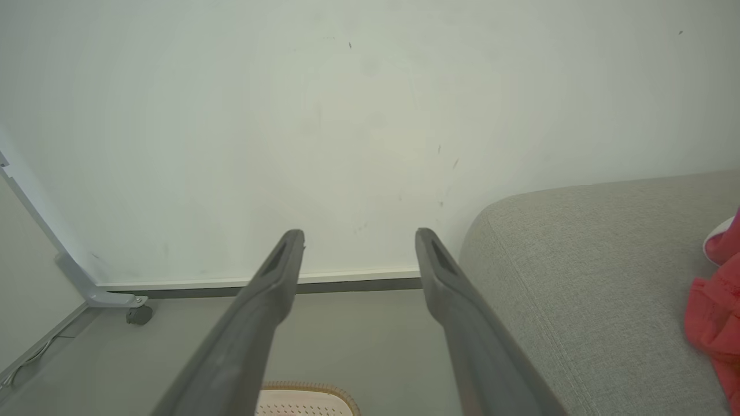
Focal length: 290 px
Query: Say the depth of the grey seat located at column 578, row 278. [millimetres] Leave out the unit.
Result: 281
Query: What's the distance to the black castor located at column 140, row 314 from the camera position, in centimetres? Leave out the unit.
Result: 77.8
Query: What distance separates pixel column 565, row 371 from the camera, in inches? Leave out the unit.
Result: 9.1
